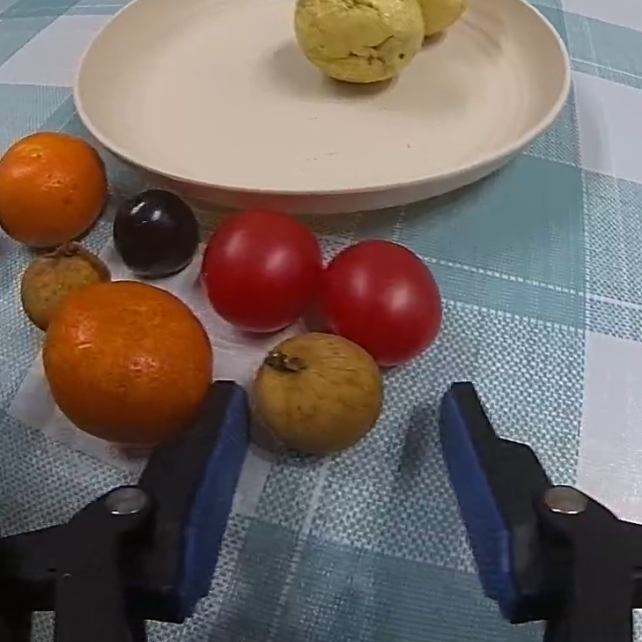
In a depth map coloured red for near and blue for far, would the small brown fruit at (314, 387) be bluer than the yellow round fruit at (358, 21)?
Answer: no
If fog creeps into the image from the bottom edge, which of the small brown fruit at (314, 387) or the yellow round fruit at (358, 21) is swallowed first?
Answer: the small brown fruit
